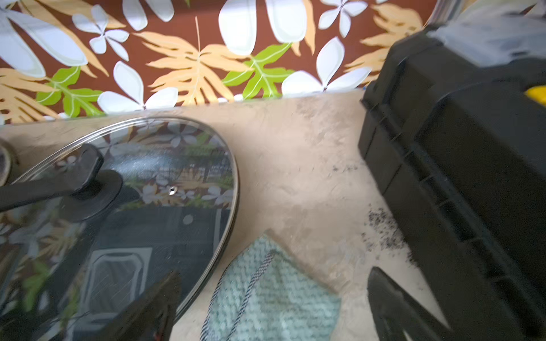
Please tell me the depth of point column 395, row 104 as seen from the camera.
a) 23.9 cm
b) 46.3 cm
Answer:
a
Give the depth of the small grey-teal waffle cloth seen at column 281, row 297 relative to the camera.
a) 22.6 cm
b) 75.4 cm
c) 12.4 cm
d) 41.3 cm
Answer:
a
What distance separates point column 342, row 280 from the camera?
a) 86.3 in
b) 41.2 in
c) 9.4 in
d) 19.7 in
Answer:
c
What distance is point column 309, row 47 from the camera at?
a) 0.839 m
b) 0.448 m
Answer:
b
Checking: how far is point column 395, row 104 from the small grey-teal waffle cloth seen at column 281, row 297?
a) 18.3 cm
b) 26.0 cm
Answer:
b
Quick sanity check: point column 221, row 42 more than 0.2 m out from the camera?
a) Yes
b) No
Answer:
a
